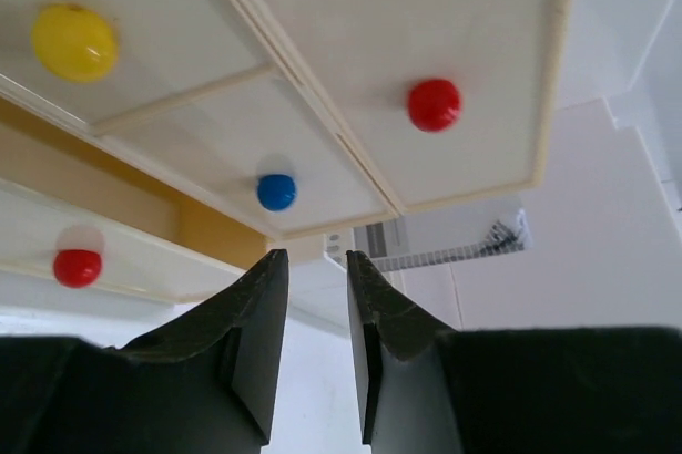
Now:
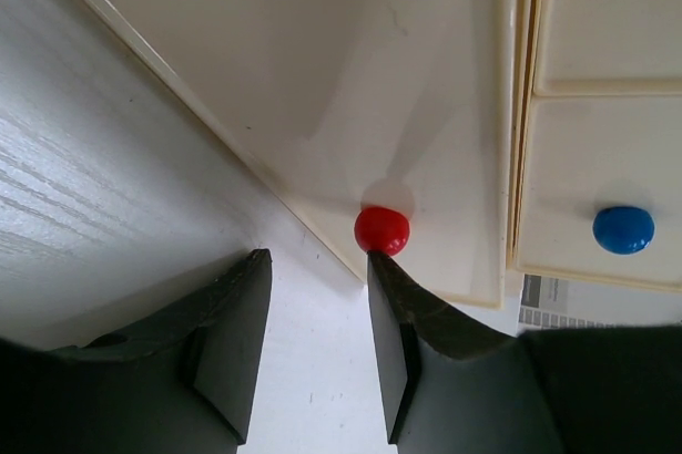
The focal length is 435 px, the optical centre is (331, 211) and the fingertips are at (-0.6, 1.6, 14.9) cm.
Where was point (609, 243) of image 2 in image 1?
[269, 204]
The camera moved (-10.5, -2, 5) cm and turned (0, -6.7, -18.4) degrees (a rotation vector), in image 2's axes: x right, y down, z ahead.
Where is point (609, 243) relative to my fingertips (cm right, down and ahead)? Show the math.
Match in image 1: (269, 204)
Lens distortion: small
Without the rotation = (269, 204) rotated by (0, 6.7, 18.4) degrees = (325, 193)
Shift in x = 325 - 609 = -284 px
Pixels from centre = 325 - 331 = -6 px
Depth = (focal length * move right - pixels from centre * move ahead) / shift = (435 * (-10.5) - (-6) * 5) / (-284) = (-4567.5 - (-30)) / (-284) = -4537.5 / (-284) = 16.0 cm
Right of the camera ≈ 10.4 cm
Down from the camera ≈ 1.2 cm
Offset = (right, down, depth) - fingertips = (10.4, 1.2, 16.0) - (-0.6, 1.6, 14.9) = (11.0, -0.4, 1.1) cm
Between the fingers? no
